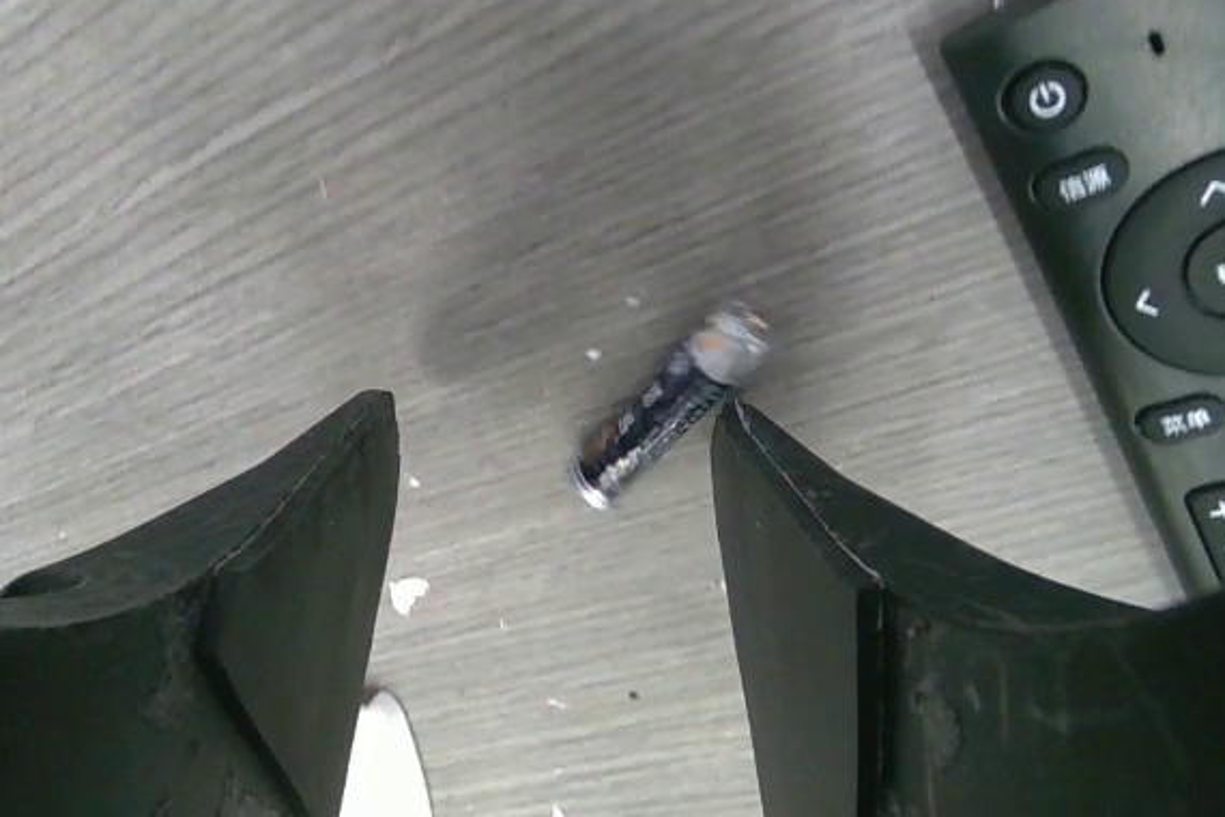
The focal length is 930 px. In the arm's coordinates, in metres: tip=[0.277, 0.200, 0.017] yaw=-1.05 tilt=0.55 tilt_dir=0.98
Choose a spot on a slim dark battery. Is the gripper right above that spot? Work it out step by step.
Slim dark battery: at (716, 360)
Spot straight below the gripper: (566, 404)
Offset right in the image ≈ 0.025 m
Offset up in the image ≈ 0.011 m
Image right, in the arm's axes = (cos(yaw), sin(yaw)) = (cos(-1.05), sin(-1.05)) = (0.498, -0.867)
Image up, in the arm's axes = (-sin(yaw), cos(yaw)) = (0.867, 0.498)
Move = offset right × image right + offset up × image up = 0.025 × (0.498, -0.867) + 0.011 × (0.867, 0.498) = (0.022, -0.016) m
New position = tip + move = (0.277, 0.200) + (0.022, -0.016) = (0.299, 0.184) m
Length of the move = √(0.022² + (-0.016)²) = 0.027 m
Lined up (within 0.02 m)? 0.027 ≥ 0.02, so no
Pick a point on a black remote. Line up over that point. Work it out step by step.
Black remote: at (1165, 80)
Spot straight below the gripper: (566, 404)
Offset right in the image ≈ 0.075 m
Offset up in the image ≈ 0.058 m
Image right, in the arm's axes = (cos(yaw), sin(yaw)) = (cos(-1.05), sin(-1.05)) = (0.498, -0.867)
Image up, in the arm's axes = (-sin(yaw), cos(yaw)) = (0.867, 0.498)
Move = offset right × image right + offset up × image up = 0.075 × (0.498, -0.867) + 0.058 × (0.867, 0.498) = (0.088, -0.036) m
New position = tip + move = (0.277, 0.200) + (0.088, -0.036) = (0.365, 0.164) m
Length of the move = √(0.088² + (-0.036)²) = 0.095 m
Already lined up (within 0.02 m)? 0.095 ≥ 0.02, so no
